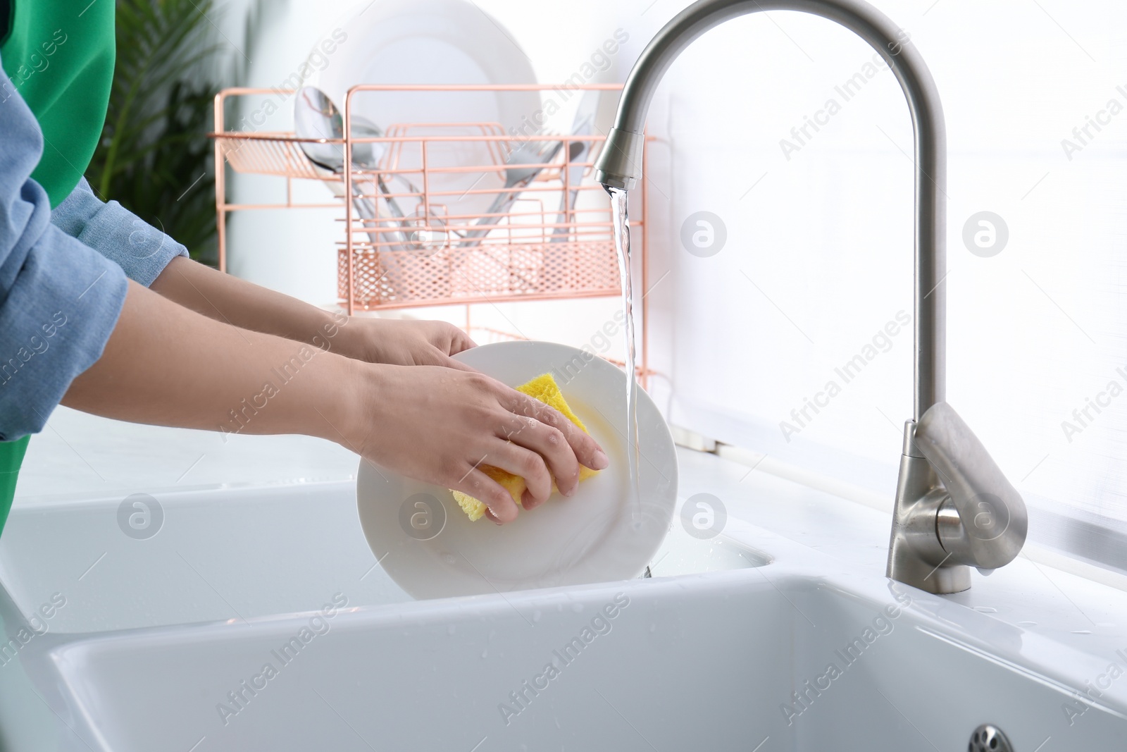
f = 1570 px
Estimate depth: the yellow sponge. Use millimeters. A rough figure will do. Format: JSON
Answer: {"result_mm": 882}
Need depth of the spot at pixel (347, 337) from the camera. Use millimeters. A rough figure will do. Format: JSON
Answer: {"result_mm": 981}
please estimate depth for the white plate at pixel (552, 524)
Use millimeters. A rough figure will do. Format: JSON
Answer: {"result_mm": 931}
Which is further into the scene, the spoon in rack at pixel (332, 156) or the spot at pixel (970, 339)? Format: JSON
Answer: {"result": "spoon in rack at pixel (332, 156)"}
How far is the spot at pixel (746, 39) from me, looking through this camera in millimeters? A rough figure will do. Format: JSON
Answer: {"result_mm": 1233}
